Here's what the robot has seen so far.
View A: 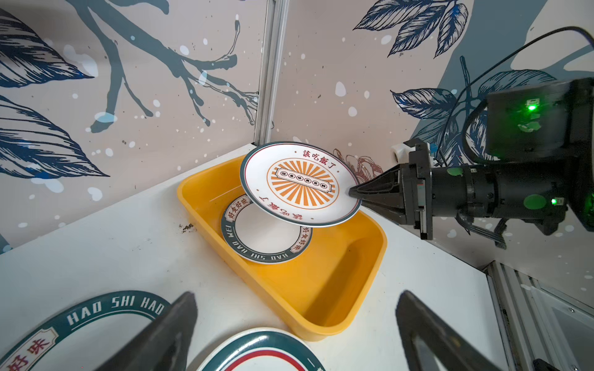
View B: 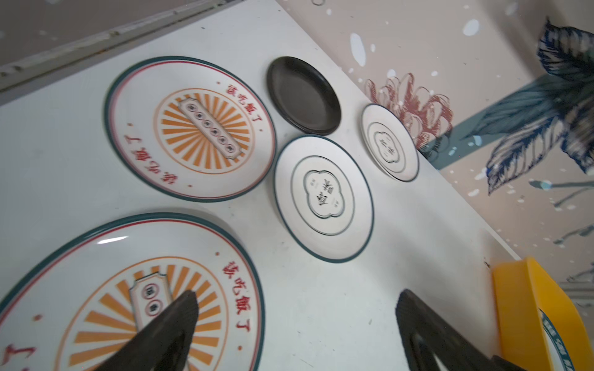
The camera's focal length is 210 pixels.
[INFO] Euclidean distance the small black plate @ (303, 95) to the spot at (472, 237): 0.530 meters
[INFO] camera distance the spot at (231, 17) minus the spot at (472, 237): -0.162 meters
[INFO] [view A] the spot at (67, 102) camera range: 0.309 meters
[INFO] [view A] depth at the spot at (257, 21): 0.528 meters
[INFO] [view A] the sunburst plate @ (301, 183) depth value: 0.313 meters
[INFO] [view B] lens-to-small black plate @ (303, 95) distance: 0.372 meters
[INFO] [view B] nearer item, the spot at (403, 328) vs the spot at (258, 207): The spot at (403, 328)
